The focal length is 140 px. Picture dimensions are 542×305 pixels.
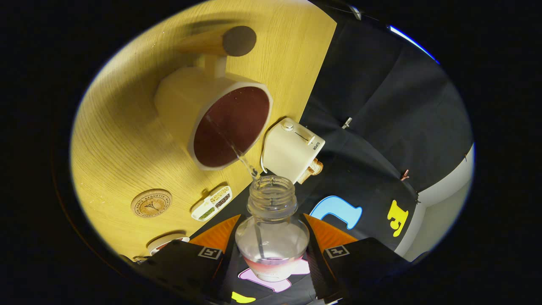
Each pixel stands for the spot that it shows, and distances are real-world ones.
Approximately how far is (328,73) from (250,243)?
112.5 centimetres

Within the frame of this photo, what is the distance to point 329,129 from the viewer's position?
3.153 ft

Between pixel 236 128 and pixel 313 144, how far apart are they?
11.50 inches

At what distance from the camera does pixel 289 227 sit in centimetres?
9.4

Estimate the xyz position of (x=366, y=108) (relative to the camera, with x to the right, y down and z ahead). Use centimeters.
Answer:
(67.2, -41.2, 78.1)

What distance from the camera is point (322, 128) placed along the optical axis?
97.3 centimetres

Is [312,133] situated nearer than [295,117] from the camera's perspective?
Yes

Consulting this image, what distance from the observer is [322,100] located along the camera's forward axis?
0.933 meters

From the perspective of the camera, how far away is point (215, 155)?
0.109 metres

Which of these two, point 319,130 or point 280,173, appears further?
point 319,130

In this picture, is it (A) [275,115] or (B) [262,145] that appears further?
(B) [262,145]

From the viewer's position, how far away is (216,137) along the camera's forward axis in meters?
0.125

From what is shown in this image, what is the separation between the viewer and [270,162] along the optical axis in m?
0.496

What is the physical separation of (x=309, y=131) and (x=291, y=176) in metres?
0.184

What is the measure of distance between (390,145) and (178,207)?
129.1cm

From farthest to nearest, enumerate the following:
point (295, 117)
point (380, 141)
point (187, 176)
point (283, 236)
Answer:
point (380, 141), point (295, 117), point (187, 176), point (283, 236)

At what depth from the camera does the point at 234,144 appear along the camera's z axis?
12.7 cm

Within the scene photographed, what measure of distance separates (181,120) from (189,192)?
27.3 centimetres

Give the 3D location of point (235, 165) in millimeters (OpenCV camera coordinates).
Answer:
(-112, 24, 393)

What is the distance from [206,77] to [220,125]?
0.068 meters

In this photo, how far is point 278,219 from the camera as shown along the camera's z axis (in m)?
0.088

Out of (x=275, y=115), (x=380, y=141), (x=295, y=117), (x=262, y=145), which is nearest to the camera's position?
(x=275, y=115)

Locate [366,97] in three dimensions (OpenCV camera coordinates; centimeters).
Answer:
(65.5, -49.3, 73.3)
